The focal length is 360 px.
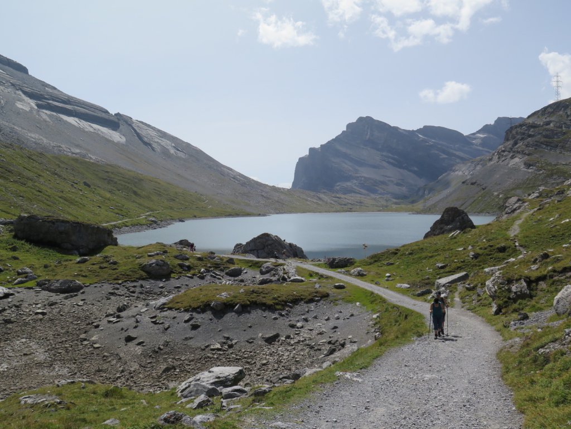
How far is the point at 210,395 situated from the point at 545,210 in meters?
62.6

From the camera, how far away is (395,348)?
23.6m

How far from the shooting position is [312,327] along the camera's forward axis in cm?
3594

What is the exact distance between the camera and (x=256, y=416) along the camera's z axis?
15.3 m

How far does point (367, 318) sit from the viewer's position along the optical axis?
35.6 metres

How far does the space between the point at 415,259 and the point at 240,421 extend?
48.7 m

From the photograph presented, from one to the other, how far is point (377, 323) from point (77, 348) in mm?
27990

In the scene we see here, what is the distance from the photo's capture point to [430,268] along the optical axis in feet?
163

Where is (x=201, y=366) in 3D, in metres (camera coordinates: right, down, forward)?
(-6.92, 12.54, 29.58)

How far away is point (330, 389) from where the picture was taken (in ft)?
58.4

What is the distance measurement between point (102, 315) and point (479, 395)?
128 feet

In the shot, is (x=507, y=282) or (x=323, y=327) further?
(x=323, y=327)

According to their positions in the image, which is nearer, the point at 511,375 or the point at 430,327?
the point at 511,375

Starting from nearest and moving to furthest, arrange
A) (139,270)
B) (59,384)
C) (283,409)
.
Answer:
1. (283,409)
2. (59,384)
3. (139,270)

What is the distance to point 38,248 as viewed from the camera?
214ft

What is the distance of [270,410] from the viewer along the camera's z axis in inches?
625

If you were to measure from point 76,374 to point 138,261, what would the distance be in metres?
32.8

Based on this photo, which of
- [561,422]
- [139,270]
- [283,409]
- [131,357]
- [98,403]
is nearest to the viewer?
[561,422]

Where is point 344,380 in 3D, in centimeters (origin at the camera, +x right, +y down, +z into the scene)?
(316, 878, 1905)

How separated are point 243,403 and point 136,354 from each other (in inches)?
701

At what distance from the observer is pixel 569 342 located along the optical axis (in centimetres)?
1605

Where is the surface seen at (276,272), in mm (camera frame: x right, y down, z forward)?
(-1529, 10208, 63406)

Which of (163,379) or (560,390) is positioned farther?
(163,379)
